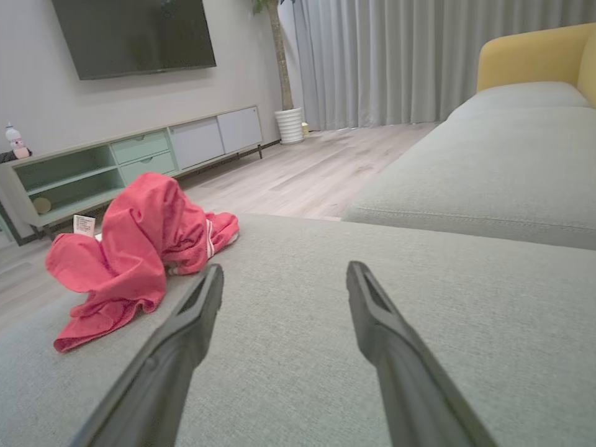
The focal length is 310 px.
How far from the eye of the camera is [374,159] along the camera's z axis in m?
2.367

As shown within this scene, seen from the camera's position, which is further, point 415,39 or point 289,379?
point 415,39

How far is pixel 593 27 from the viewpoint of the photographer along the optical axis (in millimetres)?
1978

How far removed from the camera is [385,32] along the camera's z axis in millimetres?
3446

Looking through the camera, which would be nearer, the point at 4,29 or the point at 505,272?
the point at 505,272

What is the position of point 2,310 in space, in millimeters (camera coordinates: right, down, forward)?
(-1208, 353, 1123)

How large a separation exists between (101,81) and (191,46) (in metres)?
0.825

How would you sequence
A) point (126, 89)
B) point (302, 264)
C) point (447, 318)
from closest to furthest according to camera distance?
point (447, 318) → point (302, 264) → point (126, 89)

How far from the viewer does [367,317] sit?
83mm

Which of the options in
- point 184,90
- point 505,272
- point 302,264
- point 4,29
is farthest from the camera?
point 184,90

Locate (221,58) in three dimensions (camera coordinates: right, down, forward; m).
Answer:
(-0.737, -1.594, 3.023)

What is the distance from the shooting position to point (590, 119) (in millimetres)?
950

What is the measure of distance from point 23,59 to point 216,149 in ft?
4.416

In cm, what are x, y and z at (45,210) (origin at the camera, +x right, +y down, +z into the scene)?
(-155.5, -8.6, 177.4)

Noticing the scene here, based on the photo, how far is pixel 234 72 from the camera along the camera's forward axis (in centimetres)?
316.9

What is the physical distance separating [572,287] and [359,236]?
224 mm

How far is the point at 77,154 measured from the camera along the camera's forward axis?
6.382 feet

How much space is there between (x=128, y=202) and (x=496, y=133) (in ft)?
3.068

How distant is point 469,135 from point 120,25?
2.373 meters

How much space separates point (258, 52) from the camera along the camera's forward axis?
3.410m

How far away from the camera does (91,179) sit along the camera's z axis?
205.5cm

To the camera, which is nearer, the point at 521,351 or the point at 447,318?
the point at 521,351

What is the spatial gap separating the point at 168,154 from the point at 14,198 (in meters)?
0.984
